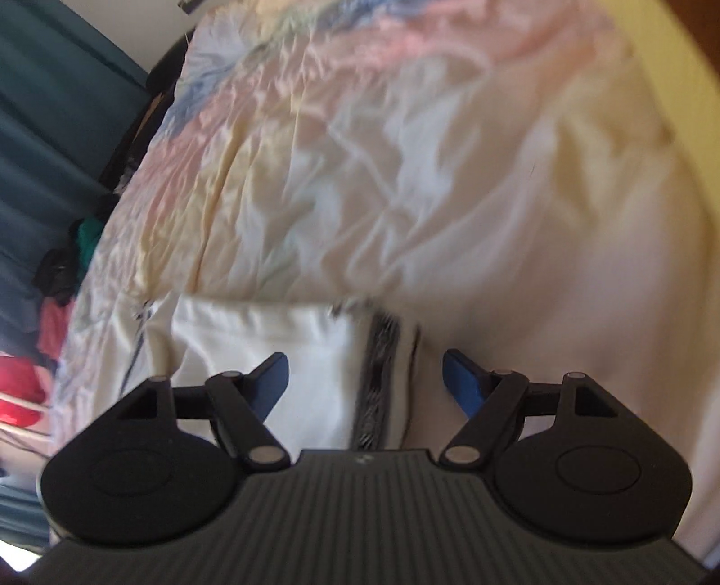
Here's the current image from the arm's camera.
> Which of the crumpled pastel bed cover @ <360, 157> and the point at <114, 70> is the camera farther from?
The point at <114, 70> is the more distant one.
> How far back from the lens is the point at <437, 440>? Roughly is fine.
13 centimetres, roughly.
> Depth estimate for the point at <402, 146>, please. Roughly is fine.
The camera is 20 centimetres from the point at <402, 146>.
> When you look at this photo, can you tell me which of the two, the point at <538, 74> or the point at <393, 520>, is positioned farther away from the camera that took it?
The point at <538, 74> is more distant.
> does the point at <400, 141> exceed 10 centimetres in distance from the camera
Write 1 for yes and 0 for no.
1
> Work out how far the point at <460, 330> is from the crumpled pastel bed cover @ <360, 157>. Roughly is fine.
Approximately 14 centimetres.
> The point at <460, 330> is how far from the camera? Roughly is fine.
Estimated at 15 centimetres.
